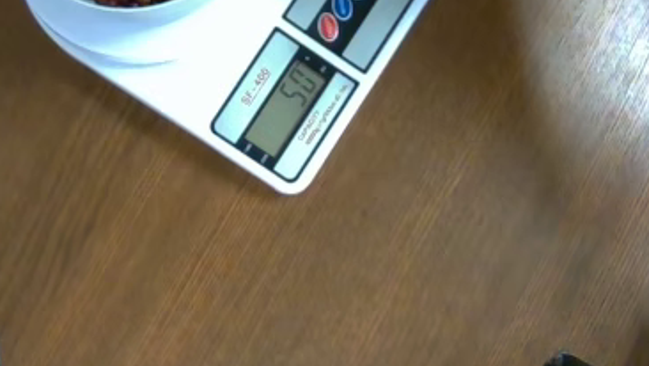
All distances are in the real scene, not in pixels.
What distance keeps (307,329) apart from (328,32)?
0.164 m

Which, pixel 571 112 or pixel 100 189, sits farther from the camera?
pixel 571 112

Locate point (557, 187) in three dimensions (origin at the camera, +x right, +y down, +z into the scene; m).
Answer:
(0.132, 0.002, 0.338)

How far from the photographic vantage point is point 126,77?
0.996 ft

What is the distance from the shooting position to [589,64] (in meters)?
0.347

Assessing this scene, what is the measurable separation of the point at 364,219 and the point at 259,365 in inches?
3.91

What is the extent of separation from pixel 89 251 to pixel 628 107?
320 mm

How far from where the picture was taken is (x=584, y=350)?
0.331 m

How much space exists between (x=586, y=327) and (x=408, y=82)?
0.553 ft

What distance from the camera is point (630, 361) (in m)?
0.332

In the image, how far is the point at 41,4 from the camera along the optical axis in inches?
11.01

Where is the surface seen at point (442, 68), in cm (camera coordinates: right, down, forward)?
(6.8, -6.7, 34.1)

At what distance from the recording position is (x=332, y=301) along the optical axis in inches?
12.73

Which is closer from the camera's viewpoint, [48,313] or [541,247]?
[48,313]

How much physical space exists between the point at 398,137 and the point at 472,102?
48 mm

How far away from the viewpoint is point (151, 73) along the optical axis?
0.997 feet

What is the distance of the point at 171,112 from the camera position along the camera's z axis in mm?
304

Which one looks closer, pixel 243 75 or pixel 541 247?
pixel 243 75

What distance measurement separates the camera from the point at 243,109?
0.309 meters

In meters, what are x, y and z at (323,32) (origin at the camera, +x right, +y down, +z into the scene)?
(-0.001, -0.083, 0.319)

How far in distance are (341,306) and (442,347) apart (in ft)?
0.196
